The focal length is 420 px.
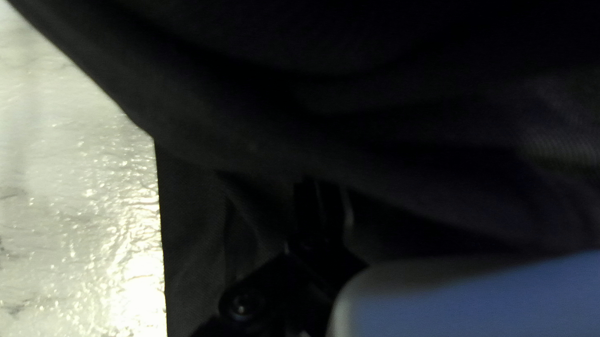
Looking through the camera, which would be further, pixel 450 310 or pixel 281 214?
pixel 281 214

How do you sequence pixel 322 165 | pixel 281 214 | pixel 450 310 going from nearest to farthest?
pixel 450 310, pixel 322 165, pixel 281 214

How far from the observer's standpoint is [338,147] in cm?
10.8

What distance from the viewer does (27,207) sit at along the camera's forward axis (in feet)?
0.588

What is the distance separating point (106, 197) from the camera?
0.586 feet

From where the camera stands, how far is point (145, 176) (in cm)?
17.8

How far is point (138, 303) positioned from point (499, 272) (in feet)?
0.517

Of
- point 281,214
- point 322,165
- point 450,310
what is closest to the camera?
point 450,310

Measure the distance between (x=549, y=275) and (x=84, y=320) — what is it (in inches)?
7.28

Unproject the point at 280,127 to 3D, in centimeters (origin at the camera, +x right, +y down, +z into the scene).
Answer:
(-0.5, -1.1, 10.8)

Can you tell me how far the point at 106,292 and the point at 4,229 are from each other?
5.3 cm

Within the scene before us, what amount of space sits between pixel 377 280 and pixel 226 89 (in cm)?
6.1

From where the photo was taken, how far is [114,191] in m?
0.178

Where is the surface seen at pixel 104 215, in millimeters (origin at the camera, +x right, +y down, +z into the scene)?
(-86, 21, 179)

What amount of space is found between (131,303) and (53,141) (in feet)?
0.260

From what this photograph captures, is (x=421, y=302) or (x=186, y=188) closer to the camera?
(x=421, y=302)

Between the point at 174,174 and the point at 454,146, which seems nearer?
the point at 454,146

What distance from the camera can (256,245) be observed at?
0.566ft

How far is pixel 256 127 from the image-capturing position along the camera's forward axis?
0.354ft

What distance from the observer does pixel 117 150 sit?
0.177m

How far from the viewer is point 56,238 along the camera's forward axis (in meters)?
0.180

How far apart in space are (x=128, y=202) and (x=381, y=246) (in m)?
0.108

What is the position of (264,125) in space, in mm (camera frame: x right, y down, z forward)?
(-9, -11, 108)
